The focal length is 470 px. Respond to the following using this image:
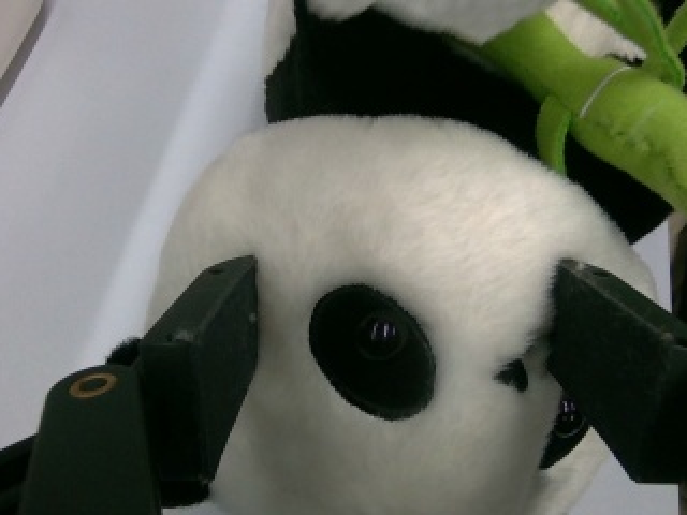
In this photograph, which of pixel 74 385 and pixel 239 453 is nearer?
pixel 74 385

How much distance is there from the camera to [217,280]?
0.282 ft

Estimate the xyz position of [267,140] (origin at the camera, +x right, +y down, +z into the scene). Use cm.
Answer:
(-1.8, -2.8, 11.3)

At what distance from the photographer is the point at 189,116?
227 mm

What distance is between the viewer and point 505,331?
3.49 inches

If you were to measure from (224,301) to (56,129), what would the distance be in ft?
0.651

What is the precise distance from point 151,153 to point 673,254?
342mm

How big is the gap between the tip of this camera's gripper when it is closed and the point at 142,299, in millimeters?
130

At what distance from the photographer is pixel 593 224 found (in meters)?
0.088

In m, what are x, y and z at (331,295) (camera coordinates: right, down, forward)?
(-0.002, 0.007, 0.091)

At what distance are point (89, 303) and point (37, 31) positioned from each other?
0.496 ft

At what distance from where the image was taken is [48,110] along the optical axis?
0.228 m

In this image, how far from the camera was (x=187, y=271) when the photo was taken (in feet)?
0.347

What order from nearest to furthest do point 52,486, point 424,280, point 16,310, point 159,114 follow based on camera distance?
point 52,486, point 424,280, point 16,310, point 159,114

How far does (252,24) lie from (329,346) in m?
0.211

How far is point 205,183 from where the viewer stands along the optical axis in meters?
0.109

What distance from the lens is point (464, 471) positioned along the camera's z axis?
99 mm

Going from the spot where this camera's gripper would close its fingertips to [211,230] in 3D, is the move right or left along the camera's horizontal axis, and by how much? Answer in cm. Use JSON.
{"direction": "left", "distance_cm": 4.3}

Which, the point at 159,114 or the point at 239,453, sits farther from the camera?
the point at 159,114

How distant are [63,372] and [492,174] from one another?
0.181 meters

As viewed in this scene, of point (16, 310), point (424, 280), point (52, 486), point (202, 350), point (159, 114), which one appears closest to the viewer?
point (52, 486)

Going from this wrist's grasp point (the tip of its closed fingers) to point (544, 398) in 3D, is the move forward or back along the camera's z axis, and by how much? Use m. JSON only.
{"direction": "back", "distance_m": 0.022}

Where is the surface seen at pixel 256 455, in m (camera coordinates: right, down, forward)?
(-0.019, 0.044, 0.104)

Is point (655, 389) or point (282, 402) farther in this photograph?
point (282, 402)

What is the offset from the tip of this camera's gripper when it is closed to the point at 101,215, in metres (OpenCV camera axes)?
(-0.121, -0.026, 0.097)

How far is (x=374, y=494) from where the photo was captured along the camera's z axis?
0.343 ft

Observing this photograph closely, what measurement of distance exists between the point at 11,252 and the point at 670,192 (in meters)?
0.238
